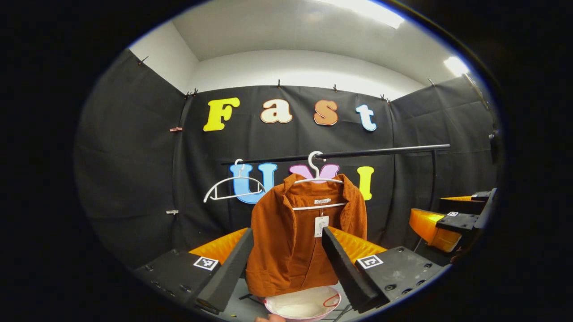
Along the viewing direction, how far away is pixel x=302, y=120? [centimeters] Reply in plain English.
Pixel x=302, y=120 sits 104.9cm from the camera.
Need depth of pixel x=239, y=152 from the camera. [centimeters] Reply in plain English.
The camera is separated from pixel x=239, y=152 by 99.5cm.
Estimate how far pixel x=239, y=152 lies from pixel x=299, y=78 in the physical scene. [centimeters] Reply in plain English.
Pixel x=239, y=152 lies at a distance from pixel x=299, y=78 of about 108.7cm.
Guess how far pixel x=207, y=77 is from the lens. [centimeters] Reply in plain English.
Pixel x=207, y=77 appears at a camera distance of 129.2cm.
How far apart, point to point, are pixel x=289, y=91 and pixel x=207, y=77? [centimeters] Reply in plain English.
The real-world distance between pixel x=289, y=91 and pixel x=207, y=77 is approximately 118.5cm.
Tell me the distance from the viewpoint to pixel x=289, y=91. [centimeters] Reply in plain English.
Seen from the camera, pixel x=289, y=91 lies at a depth of 109.1cm.
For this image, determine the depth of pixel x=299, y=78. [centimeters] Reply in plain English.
Pixel x=299, y=78 lies at roughly 127.5cm from the camera.
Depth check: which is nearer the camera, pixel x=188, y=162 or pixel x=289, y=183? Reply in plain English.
In the comparison between pixel x=188, y=162 and pixel x=289, y=183, the closer to the camera is pixel x=289, y=183.
